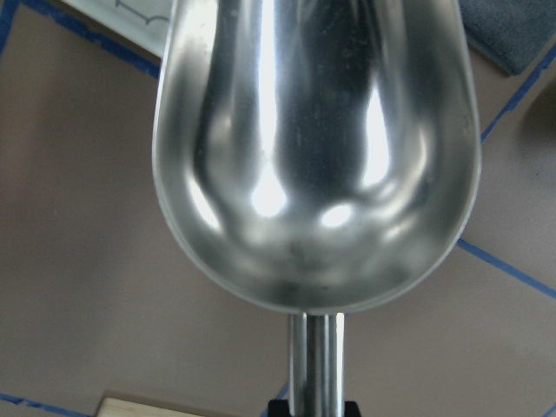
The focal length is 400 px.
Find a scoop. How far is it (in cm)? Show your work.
Position in the image: (315, 143)
Opposite edges: (162, 208), (470, 208)
Apparent size = 470 - 162 = 308 px
True size ~ 11.4 cm
Distance from the camera = focal length * true size / apparent size = 400 * 11.4 / 308 = 14.8 cm
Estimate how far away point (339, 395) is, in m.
0.120
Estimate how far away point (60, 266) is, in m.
0.380
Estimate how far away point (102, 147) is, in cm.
33.7
